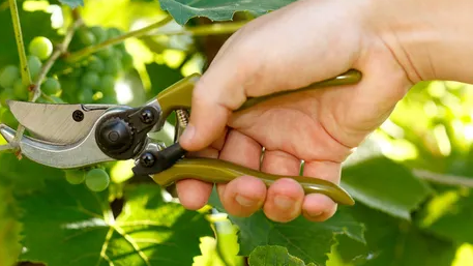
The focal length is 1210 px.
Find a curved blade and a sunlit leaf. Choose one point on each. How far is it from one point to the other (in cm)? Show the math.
Curved blade: at (58, 151), depth ≈ 66.8 cm
Sunlit leaf: at (109, 238), depth ≈ 75.9 cm
Difference in the image plane ≈ 6.0 cm
Depth difference = 75.9 − 66.8 = 9.1 cm
Total distance = √(difference in the image plane² + depth difference²) = √(6.0² + 9.1²) = 10.9 cm
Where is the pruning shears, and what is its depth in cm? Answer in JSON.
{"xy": [136, 141], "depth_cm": 66.8}
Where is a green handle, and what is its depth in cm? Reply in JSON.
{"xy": [187, 84], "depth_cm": 66.2}
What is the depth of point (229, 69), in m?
0.650
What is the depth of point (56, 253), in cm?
73.9
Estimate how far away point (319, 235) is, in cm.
75.2
